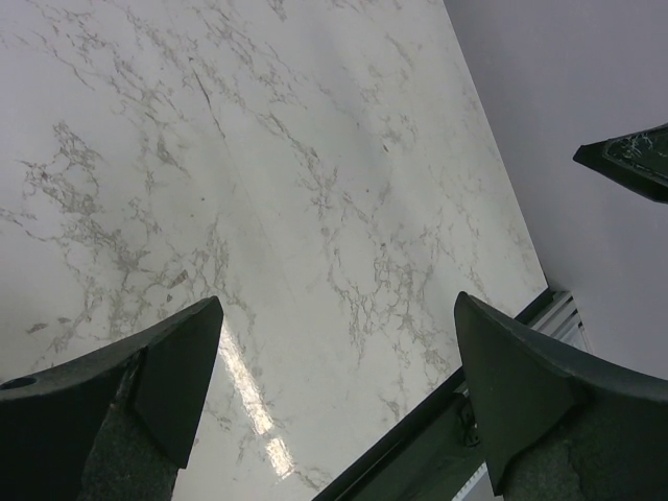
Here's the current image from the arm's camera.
depth reading for the surface at <618, 111>:
66.8cm
camera proximity the surface at <323, 335> vs the surface at <488, 424>:
the surface at <488, 424>
distance from camera to the surface at <69, 432>:
6.7cm
depth to the surface at <504, 52>:
76.6cm
dist the surface at <488, 424> to the surface at <69, 432>:
10.2cm
the surface at <505, 175> distance to camera:
78.1cm
the surface at <602, 291> distance from lens:
79.8cm
